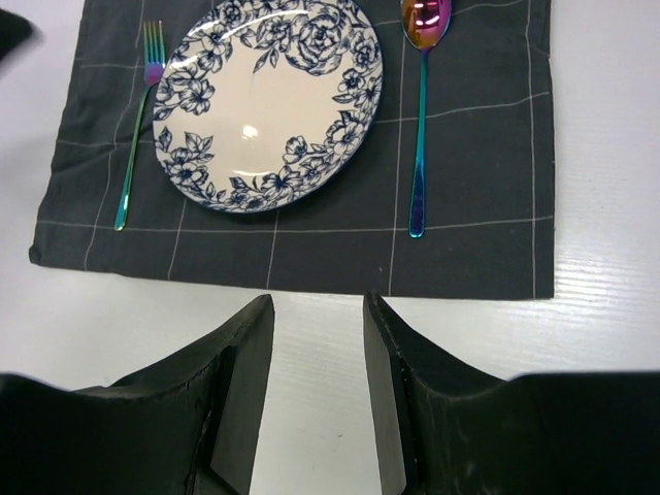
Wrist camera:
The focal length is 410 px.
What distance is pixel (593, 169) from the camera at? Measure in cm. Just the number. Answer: 27.5
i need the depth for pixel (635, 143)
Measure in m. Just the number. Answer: 0.270
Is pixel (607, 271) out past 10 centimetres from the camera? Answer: yes
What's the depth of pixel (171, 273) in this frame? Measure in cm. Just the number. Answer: 36.2
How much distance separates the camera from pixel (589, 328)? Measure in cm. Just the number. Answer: 25.9
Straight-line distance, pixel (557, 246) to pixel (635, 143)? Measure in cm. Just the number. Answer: 8.6
